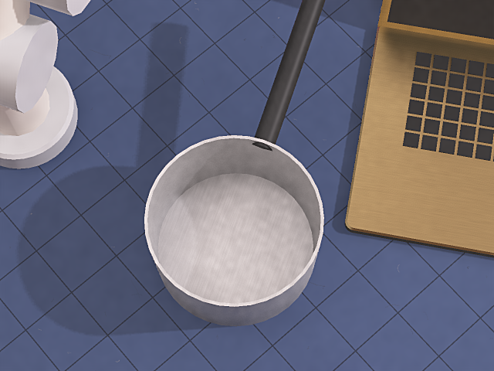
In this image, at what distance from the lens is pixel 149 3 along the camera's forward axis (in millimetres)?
1230

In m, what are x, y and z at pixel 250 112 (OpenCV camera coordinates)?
(0.004, -0.078, 1.185)

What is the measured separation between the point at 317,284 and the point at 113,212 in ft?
0.733

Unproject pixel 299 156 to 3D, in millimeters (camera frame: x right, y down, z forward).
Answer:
(56, -31, 1168)

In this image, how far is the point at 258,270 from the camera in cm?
112.2

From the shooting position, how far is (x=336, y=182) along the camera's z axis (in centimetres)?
115.8

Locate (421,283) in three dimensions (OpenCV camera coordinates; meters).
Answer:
(0.176, 0.099, 1.121)

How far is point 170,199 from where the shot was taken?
1.127 m

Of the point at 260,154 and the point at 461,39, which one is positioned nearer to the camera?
the point at 260,154

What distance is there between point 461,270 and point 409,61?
234 mm

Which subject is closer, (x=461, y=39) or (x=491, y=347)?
(x=491, y=347)

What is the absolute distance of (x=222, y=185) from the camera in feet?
3.784

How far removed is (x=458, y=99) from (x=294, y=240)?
234mm

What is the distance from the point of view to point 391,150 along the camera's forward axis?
115.7 cm

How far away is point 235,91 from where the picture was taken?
3.916 ft

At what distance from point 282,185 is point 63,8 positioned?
0.308 meters

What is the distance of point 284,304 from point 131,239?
0.176 meters

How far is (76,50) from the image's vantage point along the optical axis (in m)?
1.211

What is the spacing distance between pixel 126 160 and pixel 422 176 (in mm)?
311

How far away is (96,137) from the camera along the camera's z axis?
46.32 inches
